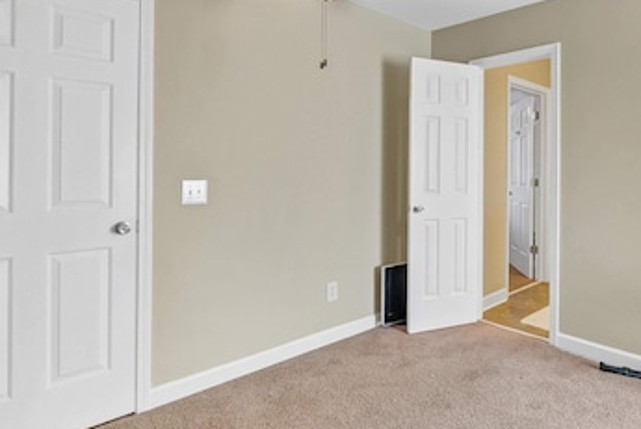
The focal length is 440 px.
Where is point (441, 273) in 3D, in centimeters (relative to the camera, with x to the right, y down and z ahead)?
(98, 45, 338)

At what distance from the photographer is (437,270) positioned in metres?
3.37

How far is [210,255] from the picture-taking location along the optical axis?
266 cm

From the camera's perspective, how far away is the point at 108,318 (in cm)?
238

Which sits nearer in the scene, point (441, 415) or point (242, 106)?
point (441, 415)

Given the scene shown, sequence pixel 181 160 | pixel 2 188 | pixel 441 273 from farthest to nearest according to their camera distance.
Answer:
1. pixel 441 273
2. pixel 181 160
3. pixel 2 188

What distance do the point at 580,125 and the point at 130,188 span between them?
106 inches

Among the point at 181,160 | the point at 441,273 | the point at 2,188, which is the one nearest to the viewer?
the point at 2,188

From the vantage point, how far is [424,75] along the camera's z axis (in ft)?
10.4

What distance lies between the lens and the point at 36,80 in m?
2.08

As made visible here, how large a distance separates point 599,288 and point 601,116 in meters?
1.12

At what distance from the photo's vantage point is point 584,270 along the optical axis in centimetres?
268

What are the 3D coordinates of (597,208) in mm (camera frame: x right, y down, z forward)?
(1815, -33, 2573)

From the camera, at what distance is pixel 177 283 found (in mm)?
2564

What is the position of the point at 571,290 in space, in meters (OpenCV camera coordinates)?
(1.71, 0.51, 2.76)

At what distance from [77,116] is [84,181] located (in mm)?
300

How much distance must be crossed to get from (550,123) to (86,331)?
9.67 feet

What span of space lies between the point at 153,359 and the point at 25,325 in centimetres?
59

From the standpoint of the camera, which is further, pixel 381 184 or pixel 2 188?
pixel 381 184

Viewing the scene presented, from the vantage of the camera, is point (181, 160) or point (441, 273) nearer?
point (181, 160)

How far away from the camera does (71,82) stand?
7.11 feet

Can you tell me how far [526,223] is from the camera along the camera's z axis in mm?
4889

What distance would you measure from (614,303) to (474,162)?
1429 mm
